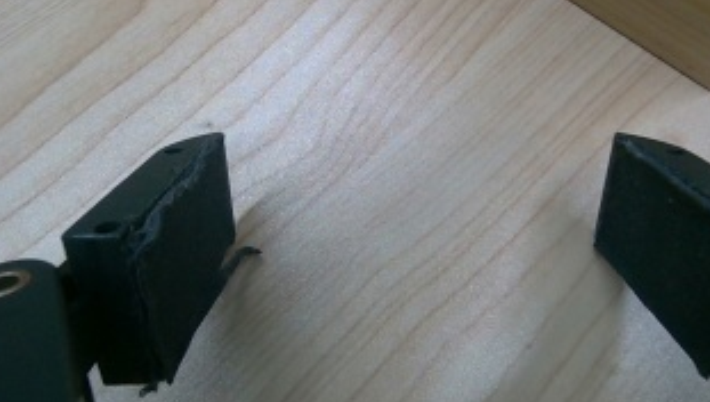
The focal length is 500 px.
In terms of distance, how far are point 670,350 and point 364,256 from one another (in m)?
0.060

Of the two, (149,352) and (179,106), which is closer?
(149,352)

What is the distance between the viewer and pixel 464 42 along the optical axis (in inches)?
4.72

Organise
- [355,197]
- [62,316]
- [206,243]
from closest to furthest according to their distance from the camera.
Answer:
[62,316] < [206,243] < [355,197]

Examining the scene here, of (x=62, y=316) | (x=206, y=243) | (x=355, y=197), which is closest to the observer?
(x=62, y=316)

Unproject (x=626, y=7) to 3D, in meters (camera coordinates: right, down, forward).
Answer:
(0.065, -0.046, 0.113)

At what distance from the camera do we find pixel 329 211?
0.105 m

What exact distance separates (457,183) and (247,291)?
0.048 metres

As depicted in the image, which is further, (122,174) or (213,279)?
(122,174)

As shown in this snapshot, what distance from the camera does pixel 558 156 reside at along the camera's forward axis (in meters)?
0.107

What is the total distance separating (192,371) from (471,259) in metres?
0.057

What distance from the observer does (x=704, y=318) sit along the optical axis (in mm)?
64

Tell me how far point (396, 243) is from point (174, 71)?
0.068 m

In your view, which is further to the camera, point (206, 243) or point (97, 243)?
point (206, 243)

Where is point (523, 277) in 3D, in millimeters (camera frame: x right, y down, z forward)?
(34, 15, 97)

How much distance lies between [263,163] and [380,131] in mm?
27

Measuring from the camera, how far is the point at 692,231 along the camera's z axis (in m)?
0.066

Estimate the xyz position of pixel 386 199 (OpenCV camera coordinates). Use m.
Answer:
(0.007, 0.000, 0.105)

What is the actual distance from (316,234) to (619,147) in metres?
0.059

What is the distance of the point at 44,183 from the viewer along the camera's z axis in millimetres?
110

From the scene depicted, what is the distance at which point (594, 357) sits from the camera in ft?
0.297

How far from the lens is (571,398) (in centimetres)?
8.8

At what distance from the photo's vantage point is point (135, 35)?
12.5 centimetres
